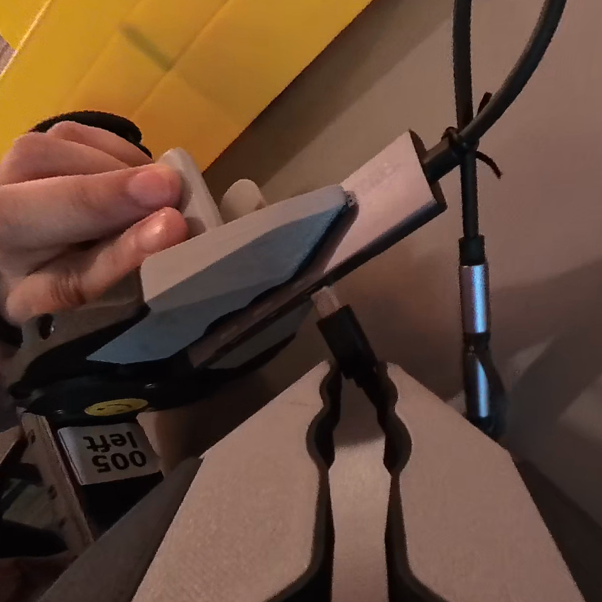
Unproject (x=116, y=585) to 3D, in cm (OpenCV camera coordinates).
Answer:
(-2.7, 4.1, 6.6)

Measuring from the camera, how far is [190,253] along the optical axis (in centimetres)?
14.9

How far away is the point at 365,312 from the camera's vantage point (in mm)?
208

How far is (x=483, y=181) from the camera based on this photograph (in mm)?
196

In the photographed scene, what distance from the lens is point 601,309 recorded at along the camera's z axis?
0.475ft

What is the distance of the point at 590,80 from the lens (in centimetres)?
18.3

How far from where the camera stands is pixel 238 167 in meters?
0.318

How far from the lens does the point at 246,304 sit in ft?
0.525

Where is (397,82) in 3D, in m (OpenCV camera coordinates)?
(0.047, -0.097, 0.252)

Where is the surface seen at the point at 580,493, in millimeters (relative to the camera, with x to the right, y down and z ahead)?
(81, 55, 124)

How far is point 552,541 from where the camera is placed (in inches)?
2.64

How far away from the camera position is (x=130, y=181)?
171 mm
